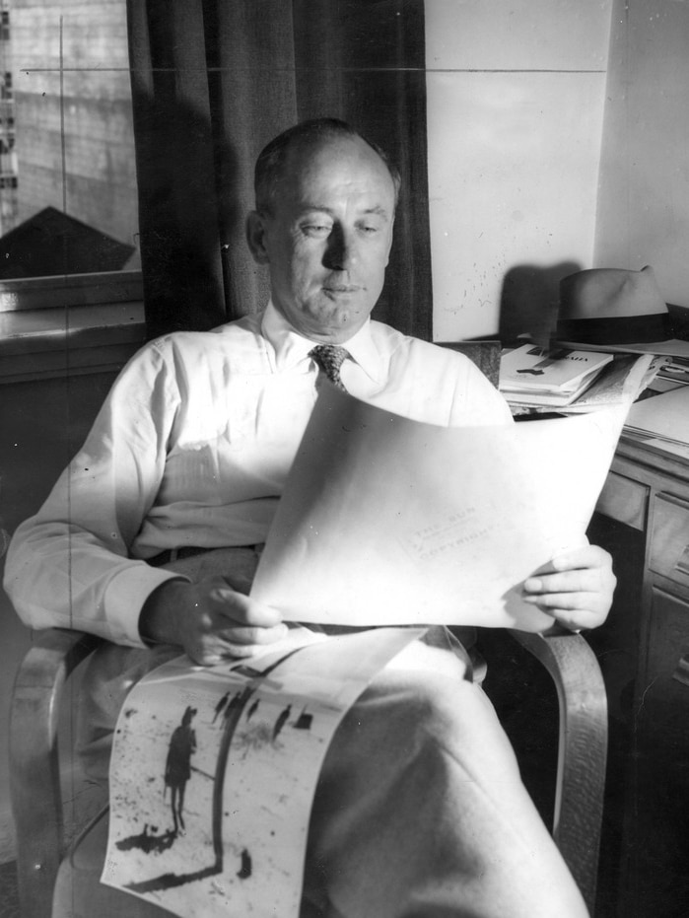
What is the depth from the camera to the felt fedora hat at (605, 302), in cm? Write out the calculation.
Opposite edges: (558, 307), (667, 307)
Actual span parallel to the image plane ≈ 17.2 cm
Apparent span = 667 − 558 = 109 px
Focal length ≈ 770 px
Distance = focal length × actual span ÷ apparent span = 770 × 17.2 ÷ 109 = 121.5 cm
